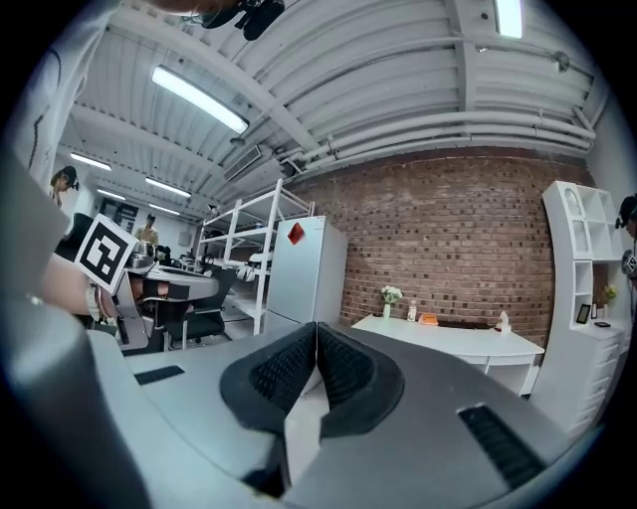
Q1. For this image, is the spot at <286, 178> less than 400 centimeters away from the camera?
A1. yes

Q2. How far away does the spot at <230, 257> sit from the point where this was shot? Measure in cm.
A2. 322.8 centimeters

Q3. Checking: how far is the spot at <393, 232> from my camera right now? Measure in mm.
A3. 1391 millimeters

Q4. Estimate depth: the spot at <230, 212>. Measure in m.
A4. 2.148 meters

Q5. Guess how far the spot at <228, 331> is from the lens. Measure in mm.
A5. 1589 millimeters

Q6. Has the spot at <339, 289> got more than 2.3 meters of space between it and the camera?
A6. no

